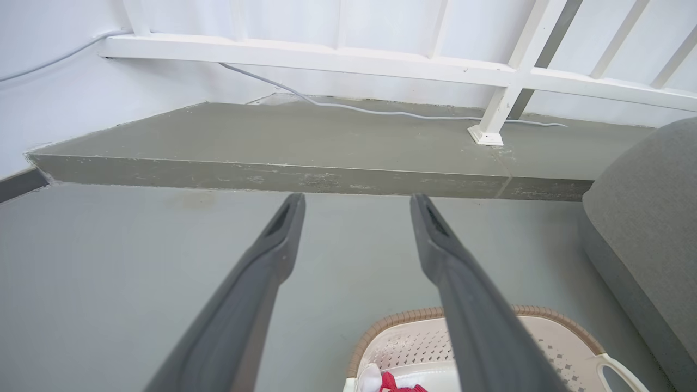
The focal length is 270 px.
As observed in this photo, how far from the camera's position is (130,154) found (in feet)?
1.734

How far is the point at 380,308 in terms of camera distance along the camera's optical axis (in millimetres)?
432

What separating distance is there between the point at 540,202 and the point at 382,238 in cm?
43.3

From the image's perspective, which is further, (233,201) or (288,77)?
(288,77)

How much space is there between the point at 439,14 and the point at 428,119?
0.285 metres

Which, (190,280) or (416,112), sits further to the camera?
(416,112)

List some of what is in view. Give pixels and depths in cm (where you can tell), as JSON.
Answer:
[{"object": "raised concrete step", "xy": [304, 135], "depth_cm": 63.6}, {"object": "white railing", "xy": [326, 54], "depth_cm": 52.6}, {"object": "white cable", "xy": [349, 107]}]

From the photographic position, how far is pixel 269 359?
0.367m

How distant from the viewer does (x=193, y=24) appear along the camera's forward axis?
57.2 centimetres

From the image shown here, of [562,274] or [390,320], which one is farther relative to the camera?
[562,274]

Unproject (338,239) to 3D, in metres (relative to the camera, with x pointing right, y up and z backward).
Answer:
(-0.017, -0.102, -0.522)

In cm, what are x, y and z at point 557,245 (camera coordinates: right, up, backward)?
(44.9, -12.5, -55.8)

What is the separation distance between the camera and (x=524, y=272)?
50.3cm

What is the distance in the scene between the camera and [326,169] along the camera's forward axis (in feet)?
1.842

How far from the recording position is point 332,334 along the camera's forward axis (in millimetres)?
399

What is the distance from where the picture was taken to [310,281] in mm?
455

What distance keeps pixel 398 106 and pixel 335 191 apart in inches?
14.58

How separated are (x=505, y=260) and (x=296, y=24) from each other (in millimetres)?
745
